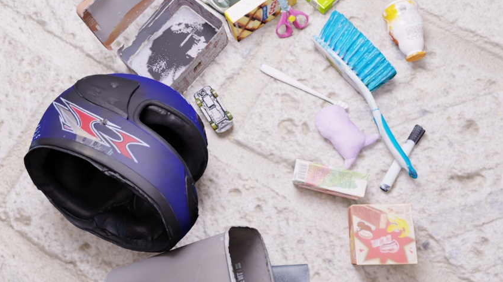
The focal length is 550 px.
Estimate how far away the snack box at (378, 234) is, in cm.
88.3
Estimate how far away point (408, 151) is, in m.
0.93
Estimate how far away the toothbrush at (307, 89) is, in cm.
99.5
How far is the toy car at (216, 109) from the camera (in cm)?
99.5
